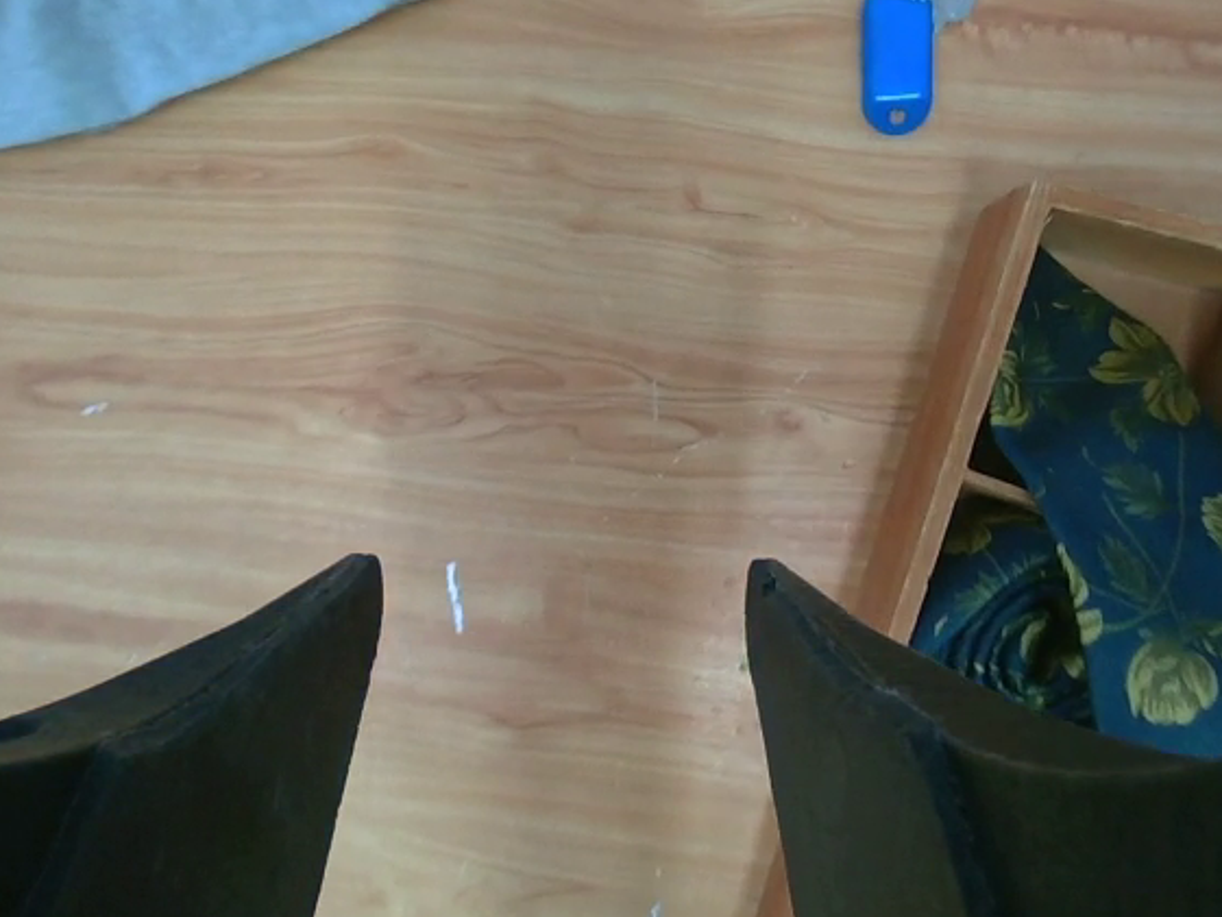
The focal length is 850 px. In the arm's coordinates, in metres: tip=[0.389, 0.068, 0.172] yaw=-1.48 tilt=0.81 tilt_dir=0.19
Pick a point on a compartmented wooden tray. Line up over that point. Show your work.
Compartmented wooden tray: at (1216, 290)
Spot straight below the gripper: (624, 499)
Error right in the image ~ 0.186 m
Error up in the image ~ 0.069 m
Image right, in the arm's axes = (cos(yaw), sin(yaw)) = (cos(-1.48), sin(-1.48)) = (0.091, -0.996)
Image up, in the arm's axes = (-sin(yaw), cos(yaw)) = (0.996, 0.091)
Move = error right * image right + error up * image up = 0.186 * (0.091, -0.996) + 0.069 * (0.996, 0.091) = (0.086, -0.179) m
New position = tip + move = (0.389, 0.068) + (0.086, -0.179) = (0.475, -0.111) m
Length of the move = sqrt(0.086**2 + (-0.179)**2) = 0.199 m
Already lined up (within 0.02 m)? 0.199 >= 0.02, so no
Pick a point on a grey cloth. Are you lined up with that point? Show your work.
Grey cloth: at (29, 44)
Spot straight below the gripper: (624, 499)
Error right in the image ~ -0.205 m
Error up in the image ~ 0.157 m
Image right, in the arm's axes = (cos(yaw), sin(yaw)) = (cos(-1.48), sin(-1.48)) = (0.091, -0.996)
Image up, in the arm's axes = (-sin(yaw), cos(yaw)) = (0.996, 0.091)
Move = error right * image right + error up * image up = -0.205 * (0.091, -0.996) + 0.157 * (0.996, 0.091) = (0.138, 0.218) m
New position = tip + move = (0.389, 0.068) + (0.138, 0.218) = (0.527, 0.286) m
Length of the move = sqrt(0.138**2 + 0.218**2) = 0.258 m
Lined up (within 0.02 m)? 0.258 >= 0.02, so no
